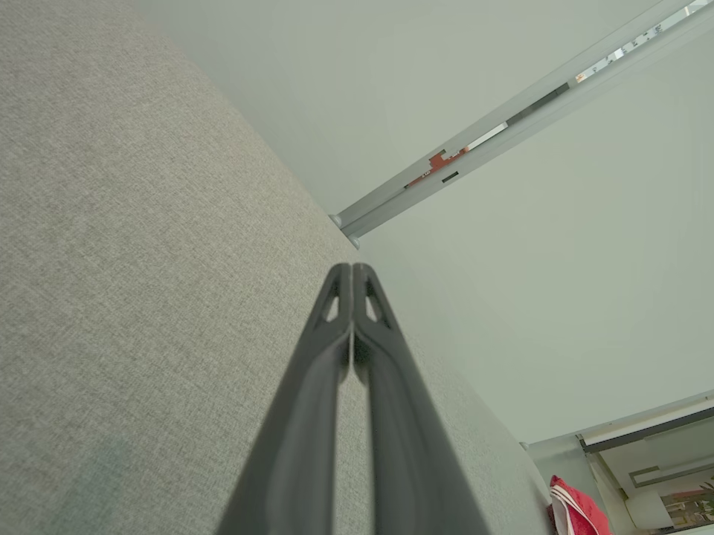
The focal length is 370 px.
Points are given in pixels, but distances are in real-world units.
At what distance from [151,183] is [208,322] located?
0.320ft

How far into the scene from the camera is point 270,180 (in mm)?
357

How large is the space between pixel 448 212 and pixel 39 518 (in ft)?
2.488

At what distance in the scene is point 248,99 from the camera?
2.197 feet

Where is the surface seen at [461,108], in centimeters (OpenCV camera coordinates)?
(19.1, -29.1, 66.2)

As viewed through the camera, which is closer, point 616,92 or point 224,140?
point 224,140

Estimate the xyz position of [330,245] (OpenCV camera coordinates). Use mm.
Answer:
(-28, -24, 397)

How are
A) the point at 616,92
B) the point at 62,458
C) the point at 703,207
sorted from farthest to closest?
the point at 703,207 > the point at 616,92 > the point at 62,458

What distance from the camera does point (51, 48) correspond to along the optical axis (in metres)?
0.212

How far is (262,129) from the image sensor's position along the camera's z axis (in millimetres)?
702

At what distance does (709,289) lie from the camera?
851mm

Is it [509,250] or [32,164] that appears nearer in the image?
[32,164]

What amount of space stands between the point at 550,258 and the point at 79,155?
867mm

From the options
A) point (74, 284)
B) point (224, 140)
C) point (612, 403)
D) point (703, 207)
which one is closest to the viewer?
point (74, 284)

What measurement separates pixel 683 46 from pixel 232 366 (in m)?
0.834

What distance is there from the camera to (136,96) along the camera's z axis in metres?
0.253

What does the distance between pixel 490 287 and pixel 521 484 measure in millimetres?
437

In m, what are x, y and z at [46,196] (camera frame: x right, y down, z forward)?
(-0.153, -0.035, 0.166)

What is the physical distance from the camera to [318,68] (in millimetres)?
634

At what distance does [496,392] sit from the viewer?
3.612ft

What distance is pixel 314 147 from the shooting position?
71.8cm

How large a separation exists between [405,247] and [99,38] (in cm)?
67.0

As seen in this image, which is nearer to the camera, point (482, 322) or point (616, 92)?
point (616, 92)
